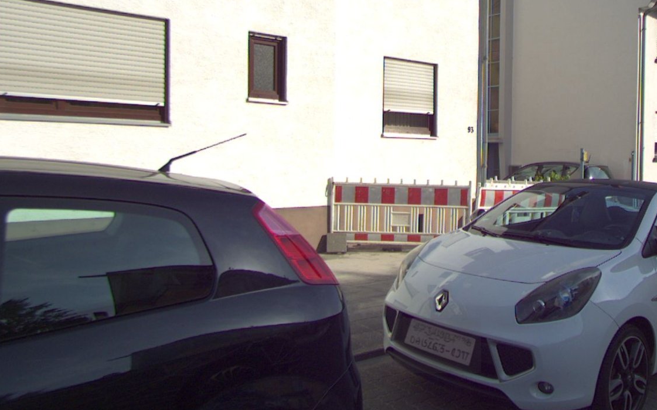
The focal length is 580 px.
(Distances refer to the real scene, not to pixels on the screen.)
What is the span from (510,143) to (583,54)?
3526 millimetres

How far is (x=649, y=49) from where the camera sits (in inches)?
581

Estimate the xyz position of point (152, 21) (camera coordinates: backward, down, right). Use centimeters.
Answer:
(-749, -221, -217)

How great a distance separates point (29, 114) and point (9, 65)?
53cm

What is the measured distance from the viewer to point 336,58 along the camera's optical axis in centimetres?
912

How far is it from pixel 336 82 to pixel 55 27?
387 cm

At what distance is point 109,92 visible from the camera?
24.0 ft

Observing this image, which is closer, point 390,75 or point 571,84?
point 390,75

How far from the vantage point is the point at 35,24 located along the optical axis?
22.6 feet

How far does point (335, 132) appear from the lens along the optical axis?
9.18 meters

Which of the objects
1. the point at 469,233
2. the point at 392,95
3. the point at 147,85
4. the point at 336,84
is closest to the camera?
the point at 469,233

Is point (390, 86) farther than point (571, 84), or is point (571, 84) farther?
point (571, 84)

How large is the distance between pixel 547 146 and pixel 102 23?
13.5 m

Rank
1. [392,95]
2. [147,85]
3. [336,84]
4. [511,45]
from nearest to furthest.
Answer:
[147,85] < [336,84] < [392,95] < [511,45]

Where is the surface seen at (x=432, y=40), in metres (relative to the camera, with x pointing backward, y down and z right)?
(-10.05, -2.80, 1.85)

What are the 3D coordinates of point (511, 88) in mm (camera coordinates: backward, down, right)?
(-17917, -3572, 5870)

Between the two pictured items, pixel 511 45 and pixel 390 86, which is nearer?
pixel 390 86

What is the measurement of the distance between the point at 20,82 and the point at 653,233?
6612 mm

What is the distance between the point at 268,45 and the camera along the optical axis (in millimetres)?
8210

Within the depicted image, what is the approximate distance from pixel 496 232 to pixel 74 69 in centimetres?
534

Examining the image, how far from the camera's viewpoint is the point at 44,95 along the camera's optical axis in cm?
702

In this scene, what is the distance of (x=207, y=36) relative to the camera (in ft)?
25.6

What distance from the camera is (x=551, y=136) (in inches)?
663
